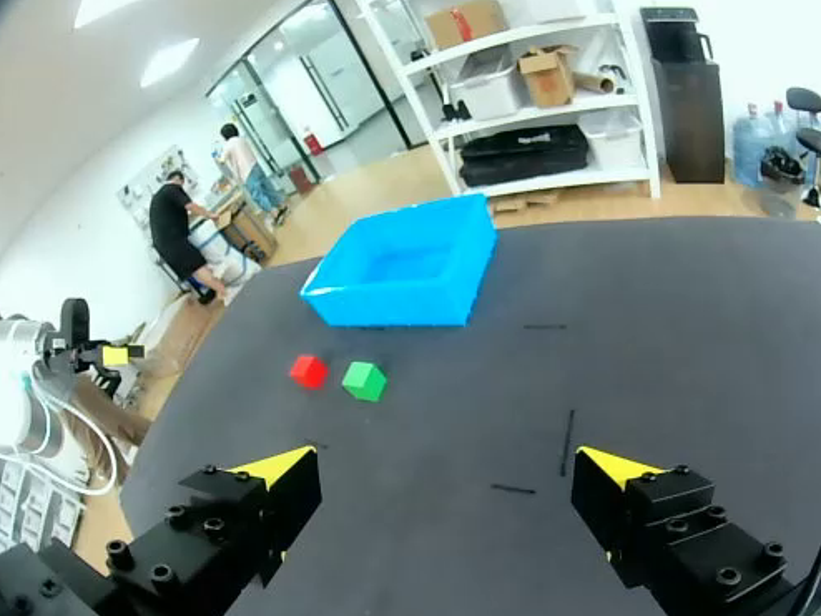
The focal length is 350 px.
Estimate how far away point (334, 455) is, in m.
0.336
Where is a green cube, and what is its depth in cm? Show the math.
Location: (364, 381)
Edge pixels: (345, 374), (386, 388)
Size in the image = √((386 − 345)² + (388 − 374)²) = 43 px
Actual size ≈ 4.7 cm
Depth = focal length × actual size ÷ size in the image = 350 × 4.7 ÷ 43 = 38.3 cm
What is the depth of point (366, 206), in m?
2.717
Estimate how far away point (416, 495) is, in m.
0.277
